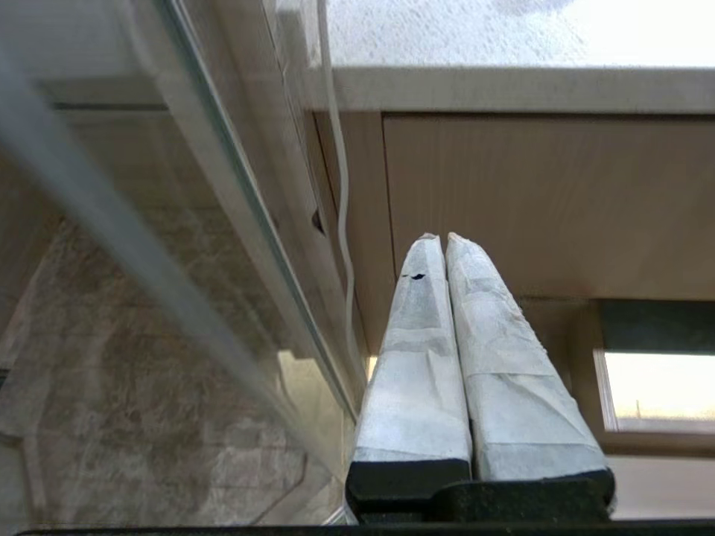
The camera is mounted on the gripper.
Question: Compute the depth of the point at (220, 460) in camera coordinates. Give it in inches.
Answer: Approx. 37.5in

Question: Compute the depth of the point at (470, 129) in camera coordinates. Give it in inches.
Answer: Approx. 15.9in

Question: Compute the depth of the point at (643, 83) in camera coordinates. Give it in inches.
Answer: Approx. 12.7in

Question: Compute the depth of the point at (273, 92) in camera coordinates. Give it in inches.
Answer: Approx. 13.3in

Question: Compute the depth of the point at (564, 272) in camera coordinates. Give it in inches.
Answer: Approx. 23.0in

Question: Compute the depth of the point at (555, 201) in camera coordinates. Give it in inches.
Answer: Approx. 18.5in

